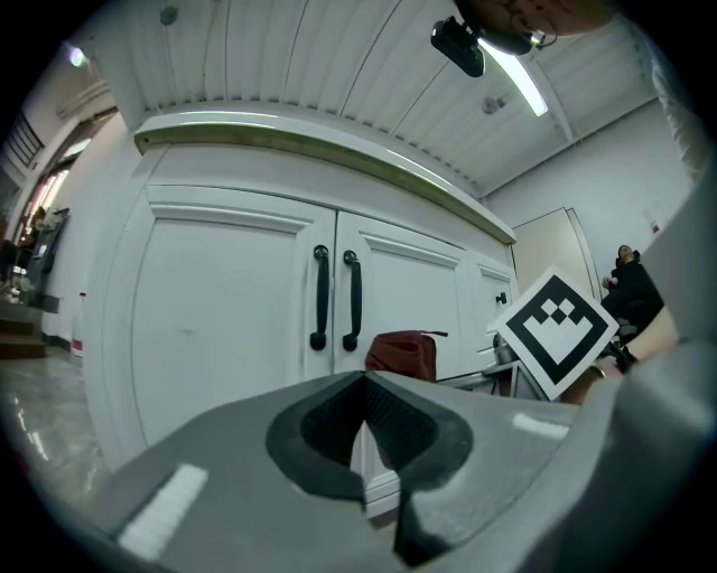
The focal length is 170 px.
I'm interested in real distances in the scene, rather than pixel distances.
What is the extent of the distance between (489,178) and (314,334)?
3660 mm

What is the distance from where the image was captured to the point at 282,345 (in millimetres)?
169

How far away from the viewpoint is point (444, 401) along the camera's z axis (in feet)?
0.211

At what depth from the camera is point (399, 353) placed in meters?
0.156

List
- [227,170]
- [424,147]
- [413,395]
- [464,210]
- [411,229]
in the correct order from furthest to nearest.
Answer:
[424,147], [464,210], [411,229], [227,170], [413,395]

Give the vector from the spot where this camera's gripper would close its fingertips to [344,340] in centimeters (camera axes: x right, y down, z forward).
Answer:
(-2.6, 0.8, 7.9)

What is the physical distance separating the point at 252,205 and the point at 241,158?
0.306 ft

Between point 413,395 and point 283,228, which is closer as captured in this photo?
point 413,395

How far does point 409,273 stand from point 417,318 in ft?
0.234

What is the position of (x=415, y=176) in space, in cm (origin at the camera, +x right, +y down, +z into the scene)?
(10.2, -20.8, 27.2)

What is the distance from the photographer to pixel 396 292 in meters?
0.243

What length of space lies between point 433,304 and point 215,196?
0.354 metres

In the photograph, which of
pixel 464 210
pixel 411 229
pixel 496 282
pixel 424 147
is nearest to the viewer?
pixel 411 229

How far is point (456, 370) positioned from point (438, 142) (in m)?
2.849

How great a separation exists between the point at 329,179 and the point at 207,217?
178 mm

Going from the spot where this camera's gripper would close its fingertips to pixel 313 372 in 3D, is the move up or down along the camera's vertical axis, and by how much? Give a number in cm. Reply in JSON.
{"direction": "down", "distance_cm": 4.0}

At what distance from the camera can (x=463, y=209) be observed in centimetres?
34.7

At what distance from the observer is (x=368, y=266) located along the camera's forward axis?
229 mm

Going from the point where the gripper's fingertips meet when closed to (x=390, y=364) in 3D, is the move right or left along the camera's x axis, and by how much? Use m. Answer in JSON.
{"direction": "right", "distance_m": 0.022}

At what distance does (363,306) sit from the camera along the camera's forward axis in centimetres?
21.3

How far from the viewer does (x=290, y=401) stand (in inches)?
2.61

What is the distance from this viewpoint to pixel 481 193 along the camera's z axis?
2.473 m

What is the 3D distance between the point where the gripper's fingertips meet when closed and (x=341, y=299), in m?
0.106

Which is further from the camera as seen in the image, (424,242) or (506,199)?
(506,199)

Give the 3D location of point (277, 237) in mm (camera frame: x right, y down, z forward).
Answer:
(-101, -62, 191)

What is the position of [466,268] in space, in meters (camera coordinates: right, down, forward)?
(0.230, -0.043, 0.327)
